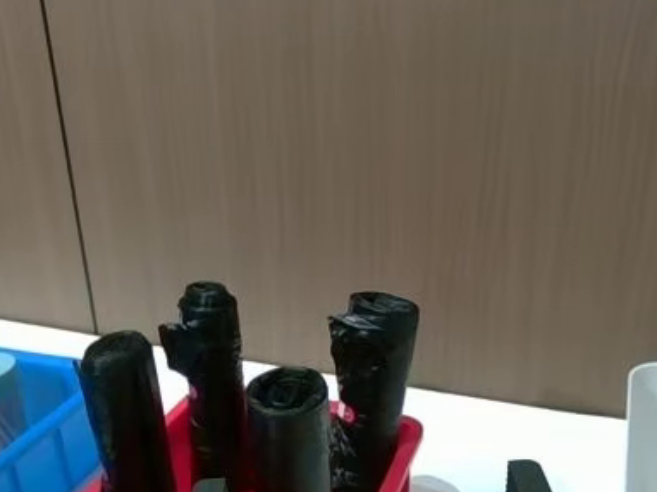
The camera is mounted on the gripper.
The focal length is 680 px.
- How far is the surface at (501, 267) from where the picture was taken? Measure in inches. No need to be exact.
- 23 in.
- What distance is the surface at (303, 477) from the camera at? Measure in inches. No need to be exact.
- 13 in.
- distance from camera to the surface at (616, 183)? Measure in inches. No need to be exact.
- 21 in.
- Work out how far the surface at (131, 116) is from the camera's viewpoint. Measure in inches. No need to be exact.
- 26 in.
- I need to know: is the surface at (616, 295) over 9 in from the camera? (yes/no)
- Yes.
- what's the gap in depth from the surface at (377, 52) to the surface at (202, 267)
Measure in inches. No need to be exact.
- 5 in.
